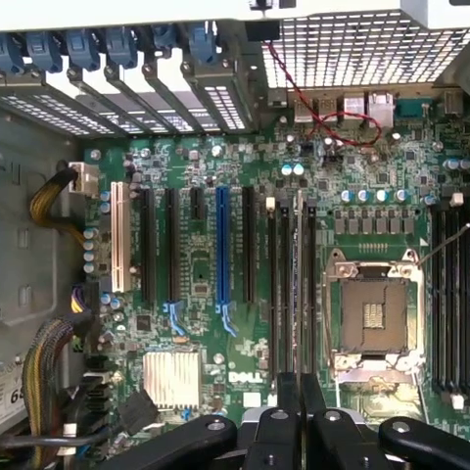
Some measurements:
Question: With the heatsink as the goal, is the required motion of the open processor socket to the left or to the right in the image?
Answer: Left

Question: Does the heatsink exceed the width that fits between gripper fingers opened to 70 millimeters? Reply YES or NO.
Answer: NO

